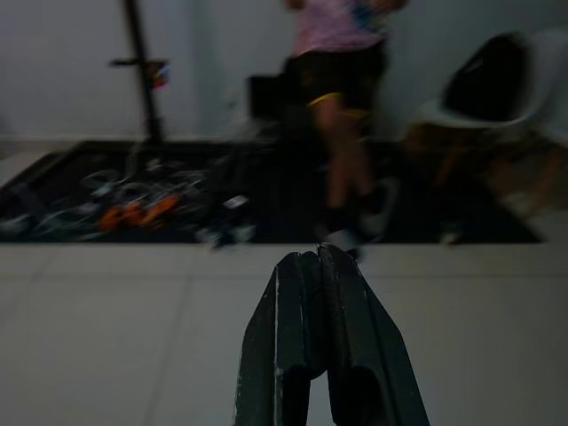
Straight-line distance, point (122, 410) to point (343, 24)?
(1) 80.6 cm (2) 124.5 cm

2

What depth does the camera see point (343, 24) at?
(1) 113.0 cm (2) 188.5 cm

1

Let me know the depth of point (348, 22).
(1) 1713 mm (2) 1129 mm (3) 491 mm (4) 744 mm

2

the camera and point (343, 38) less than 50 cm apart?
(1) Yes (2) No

2

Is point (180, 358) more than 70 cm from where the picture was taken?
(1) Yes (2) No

1

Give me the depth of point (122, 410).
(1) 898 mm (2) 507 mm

1

